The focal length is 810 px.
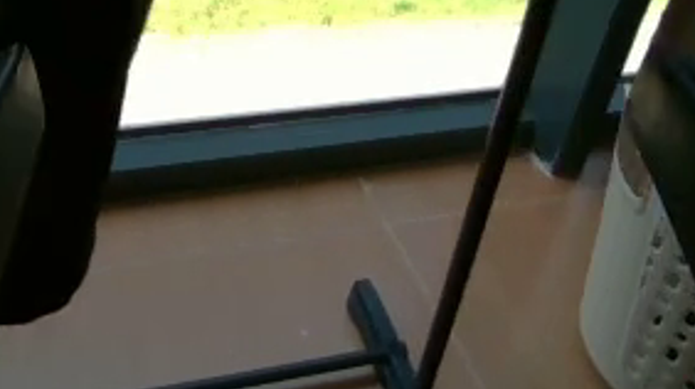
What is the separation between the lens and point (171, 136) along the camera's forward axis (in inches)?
50.07

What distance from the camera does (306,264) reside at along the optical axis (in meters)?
1.159

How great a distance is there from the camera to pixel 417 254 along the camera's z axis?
47.58 inches

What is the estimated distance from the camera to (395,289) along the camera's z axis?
1.157 m

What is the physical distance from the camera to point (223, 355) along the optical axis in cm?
103.1

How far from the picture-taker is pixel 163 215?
117.3 cm

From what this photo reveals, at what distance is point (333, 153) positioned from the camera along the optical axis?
52.79 inches

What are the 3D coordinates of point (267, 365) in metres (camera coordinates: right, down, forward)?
(-0.104, 0.214, 1.034)

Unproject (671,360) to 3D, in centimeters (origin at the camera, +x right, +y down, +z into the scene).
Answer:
(39.6, 20.2, 104.5)

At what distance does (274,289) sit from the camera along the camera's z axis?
111.8cm

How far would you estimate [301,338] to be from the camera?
1075 millimetres

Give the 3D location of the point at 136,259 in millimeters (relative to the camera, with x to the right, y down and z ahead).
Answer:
(-295, 90, 1110)
